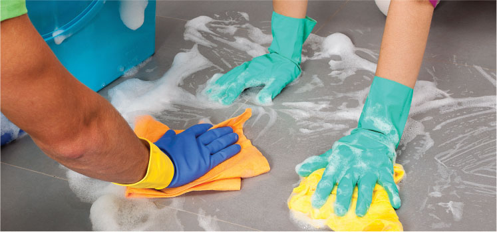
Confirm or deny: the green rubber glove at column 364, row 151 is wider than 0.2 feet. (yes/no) Yes.
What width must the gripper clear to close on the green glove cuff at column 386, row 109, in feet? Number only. 0.3
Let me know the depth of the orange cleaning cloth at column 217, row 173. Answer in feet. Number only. 4.1
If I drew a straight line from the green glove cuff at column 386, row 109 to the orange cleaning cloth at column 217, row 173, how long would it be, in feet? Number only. 1.1
